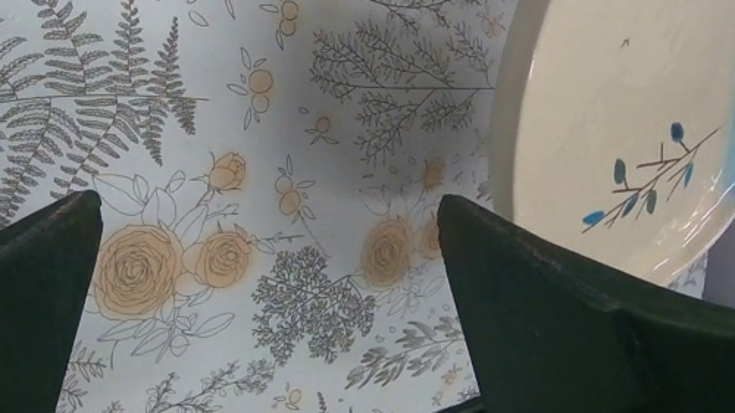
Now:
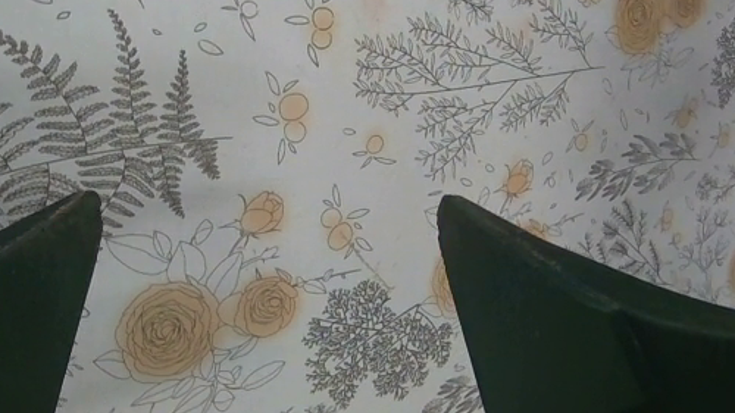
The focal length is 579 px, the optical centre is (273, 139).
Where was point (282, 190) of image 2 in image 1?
[246, 153]
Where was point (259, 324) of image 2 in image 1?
[216, 274]
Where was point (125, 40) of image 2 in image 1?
[129, 0]
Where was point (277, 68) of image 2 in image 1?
[250, 46]
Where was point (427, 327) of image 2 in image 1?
[355, 296]
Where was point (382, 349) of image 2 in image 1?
[318, 312]
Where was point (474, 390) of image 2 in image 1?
[390, 362]
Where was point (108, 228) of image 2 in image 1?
[95, 166]
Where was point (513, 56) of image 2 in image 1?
[434, 68]
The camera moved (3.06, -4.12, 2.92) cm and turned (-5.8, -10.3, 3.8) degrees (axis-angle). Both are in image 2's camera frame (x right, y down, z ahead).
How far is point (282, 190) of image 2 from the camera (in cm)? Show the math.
Same point in image 1: (246, 153)
Lens distortion: small
With the camera's turn undone = (246, 153) rotated by (5.8, 10.3, -3.8) degrees = (350, 92)
Disparity in y = 92 − 190 = -98 px
Pixels from centre = 92 − 139 = -47 px
Depth = (focal length × move down − pixels from centre × move ahead) / disparity = (579 × (-4.12) − (-47) × 2.92) / (-98) = (-2385.48 − (-137.24)) / (-98) = -2248.24 / (-98) = 22.9 cm
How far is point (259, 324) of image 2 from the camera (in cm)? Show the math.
Same point in image 1: (216, 274)
Lens distortion: small
With the camera's turn undone = (216, 274) rotated by (5.8, 10.3, -3.8) degrees = (327, 213)
Disparity in y = 213 − 324 = -111 px
Pixels from centre = 213 − 139 = 74 px
Depth = (focal length × move down − pixels from centre × move ahead) / disparity = (579 × (-4.12) − 74 × 2.92) / (-111) = (-2385.48 − 216.08) / (-111) = -2601.56 / (-111) = 23.4 cm
